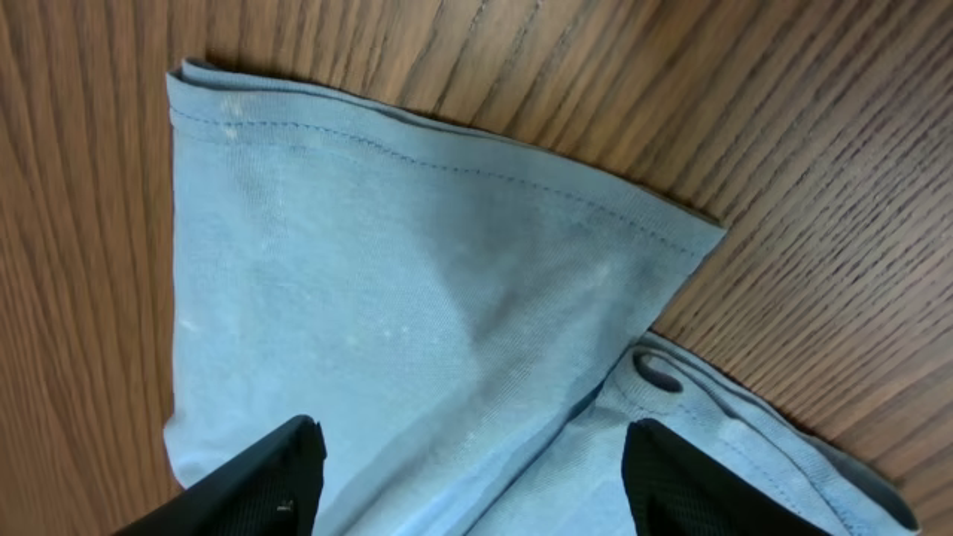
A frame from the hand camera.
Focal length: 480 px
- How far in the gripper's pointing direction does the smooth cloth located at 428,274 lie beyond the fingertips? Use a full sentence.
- In the pointing direction, the distance still to close between the jaws and the smooth cloth located at 428,274 is 63 mm.
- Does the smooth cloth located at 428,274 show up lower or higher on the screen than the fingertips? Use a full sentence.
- The smooth cloth located at 428,274 is higher in the 2D image.
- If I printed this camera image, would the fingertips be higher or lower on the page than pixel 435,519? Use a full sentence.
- The fingertips are higher in the camera image.
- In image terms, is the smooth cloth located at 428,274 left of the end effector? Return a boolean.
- true
